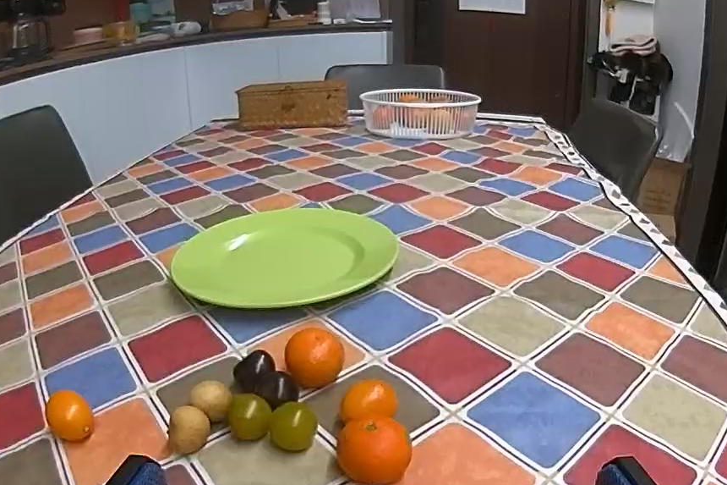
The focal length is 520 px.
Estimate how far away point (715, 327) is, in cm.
39.9
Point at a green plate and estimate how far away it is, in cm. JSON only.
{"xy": [304, 253], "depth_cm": 52.5}
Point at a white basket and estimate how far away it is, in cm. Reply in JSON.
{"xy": [403, 112], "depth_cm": 99.8}
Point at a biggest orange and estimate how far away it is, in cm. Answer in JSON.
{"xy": [370, 448], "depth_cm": 26.3}
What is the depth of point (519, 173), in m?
0.798
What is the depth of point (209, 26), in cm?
214.5
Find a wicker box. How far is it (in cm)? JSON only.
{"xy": [319, 101], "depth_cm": 112.1}
